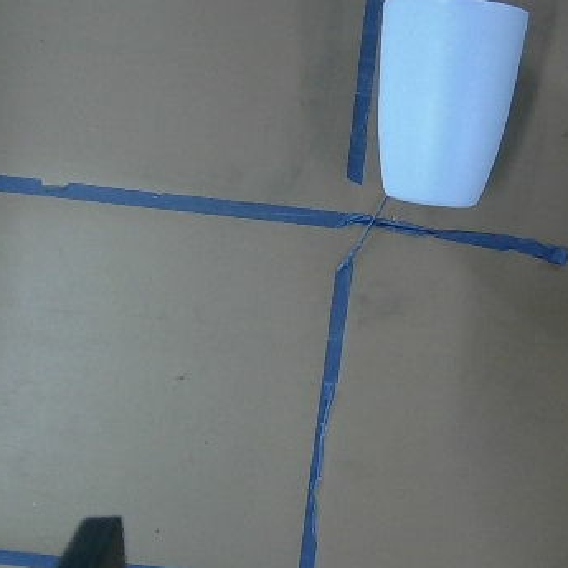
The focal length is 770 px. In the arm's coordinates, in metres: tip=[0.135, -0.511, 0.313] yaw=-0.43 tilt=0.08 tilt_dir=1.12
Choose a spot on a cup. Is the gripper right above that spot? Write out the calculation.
Cup: at (449, 60)
Spot straight below the gripper: (324, 334)
Offset right in the picture ≈ 0.066 m
Offset up in the picture ≈ 0.149 m
Picture right, in the arm's axes = (cos(yaw), sin(yaw)) = (cos(-0.43), sin(-0.43)) = (0.909, -0.417)
Picture up, in the arm's axes = (-sin(yaw), cos(yaw)) = (0.417, 0.909)
Move = offset right * picture right + offset up * picture up = 0.066 * (0.909, -0.417) + 0.149 * (0.417, 0.909) = (0.122, 0.108) m
New position = tip + move = (0.135, -0.511) + (0.122, 0.108) = (0.257, -0.403) m
Distance to move = sqrt(0.122^2 + 0.108^2) = 0.163 m
Lined up (within 0.02 m)? 0.163 >= 0.02, so no
